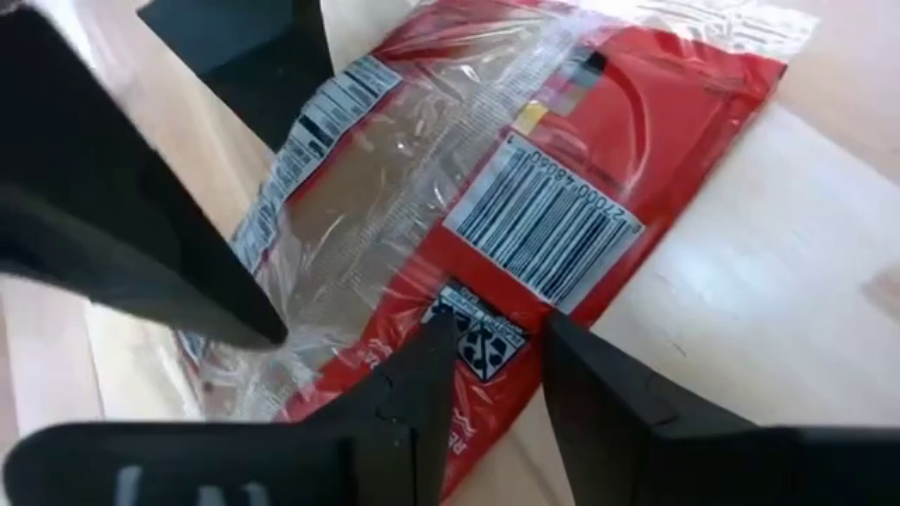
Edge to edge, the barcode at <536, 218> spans 4cm.
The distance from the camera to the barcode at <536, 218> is 10cm.
